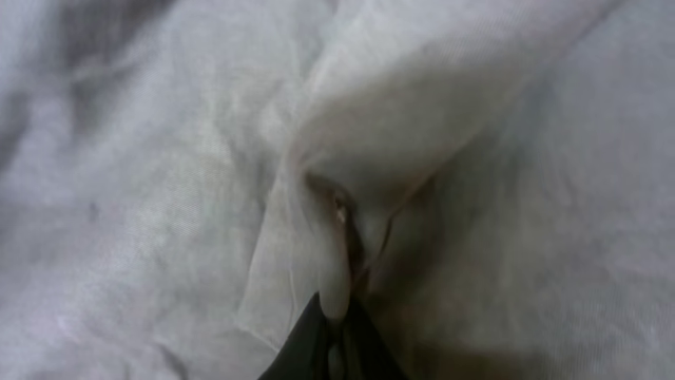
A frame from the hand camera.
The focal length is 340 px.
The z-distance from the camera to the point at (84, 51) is 13.2 centimetres.
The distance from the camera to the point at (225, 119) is 11.4 centimetres.
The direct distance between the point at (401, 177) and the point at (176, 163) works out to 7.6 centimetres.
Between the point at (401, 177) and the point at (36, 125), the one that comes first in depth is the point at (401, 177).
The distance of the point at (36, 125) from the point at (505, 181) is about 17.3 centimetres.
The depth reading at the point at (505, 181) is 8.9 centimetres.
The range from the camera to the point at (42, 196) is 13.3 centimetres.
